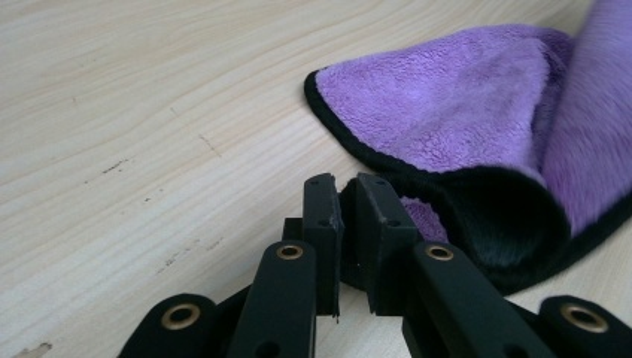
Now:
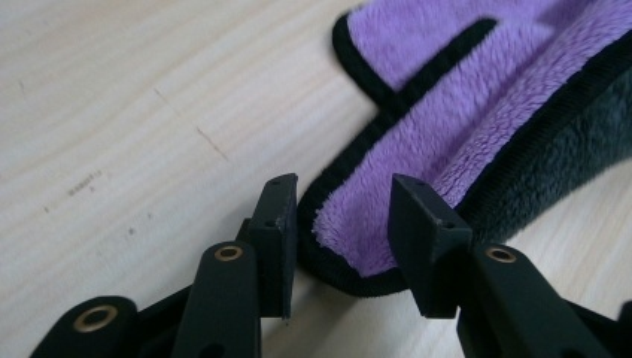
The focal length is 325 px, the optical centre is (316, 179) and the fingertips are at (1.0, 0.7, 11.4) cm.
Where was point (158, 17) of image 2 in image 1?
[176, 60]
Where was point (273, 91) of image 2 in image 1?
[257, 114]
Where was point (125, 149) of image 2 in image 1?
[146, 146]
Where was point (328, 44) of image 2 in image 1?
[301, 90]
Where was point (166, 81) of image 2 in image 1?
[179, 102]
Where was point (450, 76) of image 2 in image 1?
[390, 119]
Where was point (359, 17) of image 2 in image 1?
[324, 74]
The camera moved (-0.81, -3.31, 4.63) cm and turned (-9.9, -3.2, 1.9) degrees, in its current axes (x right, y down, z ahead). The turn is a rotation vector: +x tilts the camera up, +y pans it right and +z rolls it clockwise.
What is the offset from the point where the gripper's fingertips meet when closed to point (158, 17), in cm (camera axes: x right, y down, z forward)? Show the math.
Same point in image 1: (176, 60)
Lens distortion: small
Without the rotation = (176, 60) rotated by (9.9, 3.2, -1.9) degrees = (182, 0)
Disparity in x = 182 - 158 = 24 px
Pixels from centre = 182 - 316 = -134 px
Depth = (focal length * move right - pixels from centre * move ahead) / disparity = (325 * (-0.81) - (-134) * 4.63) / 24 = (-263.25 - (-620.42)) / 24 = 357.17 / 24 = 14.9 cm
Right of the camera = (x - centre x) * depth / focal length = (158 - 316) * 14.9 / 325 = -7.2 cm
Down from the camera = (y - centre y) * depth / focal length = (17 - 179) * 14.9 / 325 = -7.4 cm
From the fingertips = (right, down, depth) - fingertips = (-7.2, -7.4, 14.9) - (1.0, 0.7, 11.4) = (-8.2, -8.1, 3.5) cm
Between the fingers? no
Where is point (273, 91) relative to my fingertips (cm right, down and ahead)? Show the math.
Same point in image 1: (257, 114)
Lens distortion: small
Without the rotation = (257, 114) rotated by (9.9, 3.2, -1.9) degrees = (270, 56)
Disparity in y = 56 - 91 = -35 px
Pixels from centre = 56 - 179 = -123 px
Depth = (focal length * move down - pixels from centre * move ahead) / disparity = (325 * (-3.31) - (-123) * 4.63) / (-35) = (-1075.75 - (-569.49)) / (-35) = -506.26 / (-35) = 14.5 cm
Right of the camera = (x - centre x) * depth / focal length = (273 - 316) * 14.5 / 325 = -1.9 cm
Down from the camera = (y - centre y) * depth / focal length = (91 - 179) * 14.5 / 325 = -3.9 cm
From the fingertips = (right, down, depth) - fingertips = (-1.9, -3.9, 14.5) - (1.0, 0.7, 11.4) = (-2.9, -4.6, 3.1) cm
Between the fingers? no
